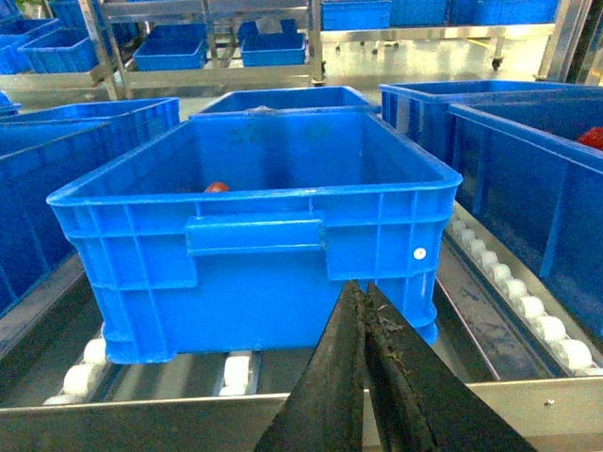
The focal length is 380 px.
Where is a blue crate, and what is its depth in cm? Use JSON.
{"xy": [195, 270], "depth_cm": 29.1}
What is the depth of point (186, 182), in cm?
60.3
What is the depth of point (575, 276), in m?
0.389
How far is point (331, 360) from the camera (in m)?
0.070
